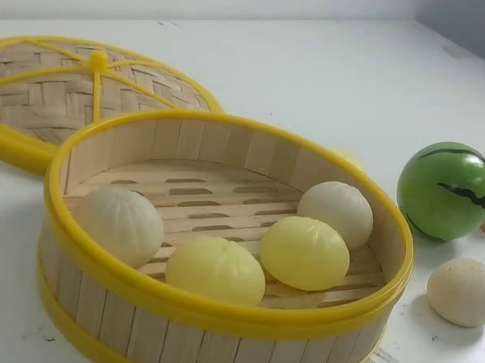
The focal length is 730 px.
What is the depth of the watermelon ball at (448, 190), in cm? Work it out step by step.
True size ≈ 7.6 cm
Endpoints: (423, 147), (472, 232)
Size in pixels = √((472 - 423)² + (232 - 147)²) = 98 px
Distance = focal length × true size / size in pixels = 730 × 7.6 / 98 = 56.6 cm
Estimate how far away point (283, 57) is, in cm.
84.6
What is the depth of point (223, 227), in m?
0.476
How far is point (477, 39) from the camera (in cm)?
130.5
